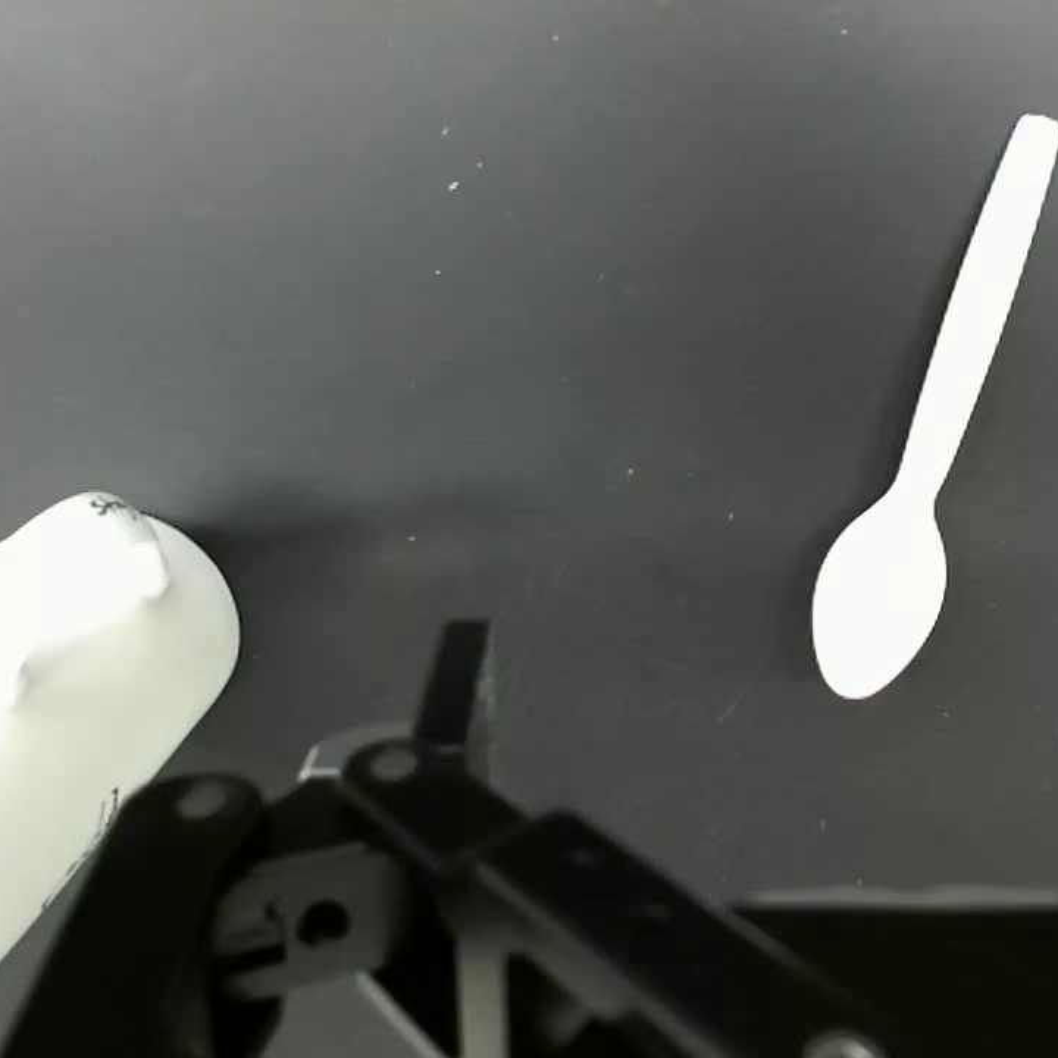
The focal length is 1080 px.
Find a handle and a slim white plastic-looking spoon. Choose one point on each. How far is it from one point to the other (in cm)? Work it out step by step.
Handle: at (1016, 196), depth ~ 25.0 cm
Slim white plastic-looking spoon: at (879, 597), depth ~ 27.6 cm
Difference across the image ~ 9.8 cm
Depth difference = 27.6 - 25.0 = 2.6 cm
Straight-line distance = sqrt(difference across the image**2 + depth difference**2) = sqrt(9.8**2 + 2.6**2) = 10.1 cm
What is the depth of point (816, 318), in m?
0.27
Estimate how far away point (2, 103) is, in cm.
28.2
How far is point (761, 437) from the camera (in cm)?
27.9
